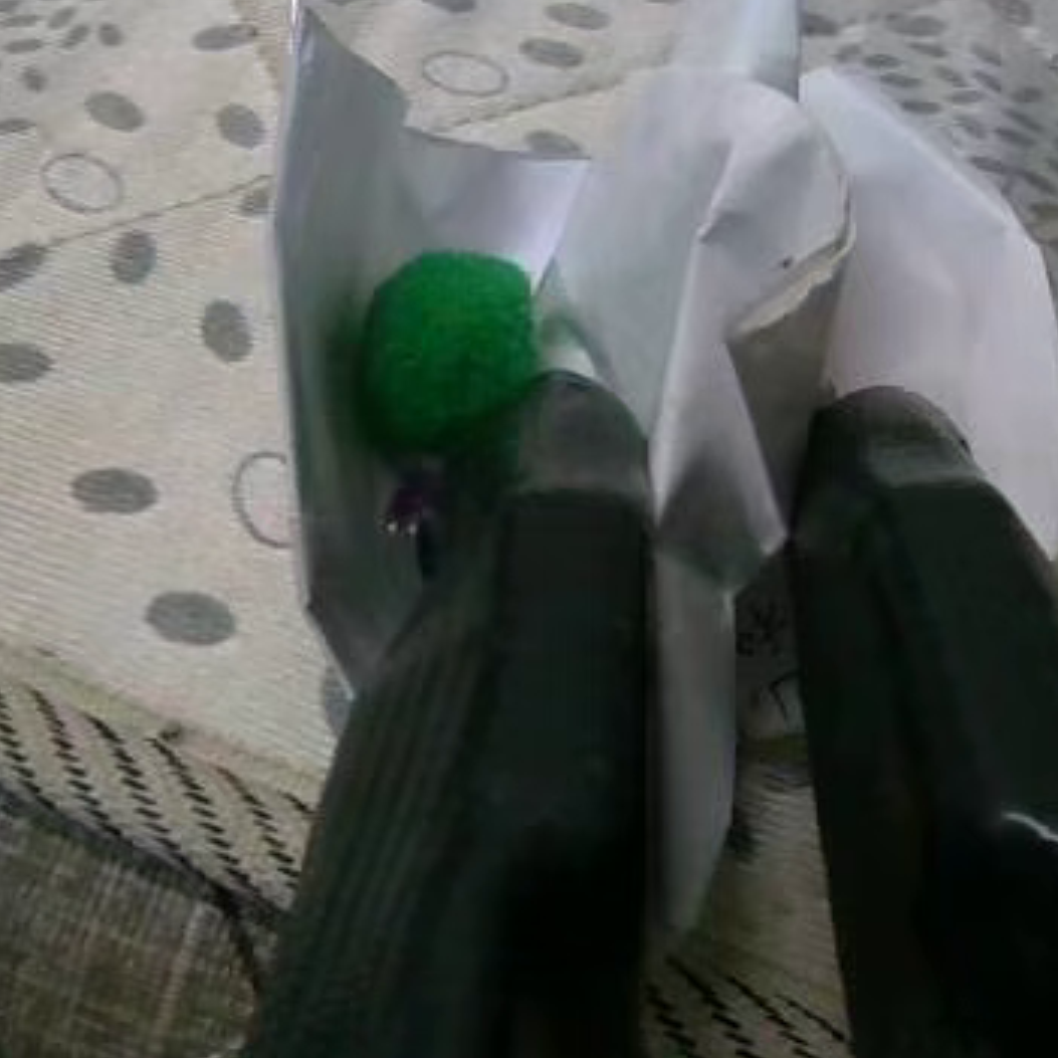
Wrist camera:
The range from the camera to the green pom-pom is 10.7 centimetres.
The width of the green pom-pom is 1.5 centimetres.
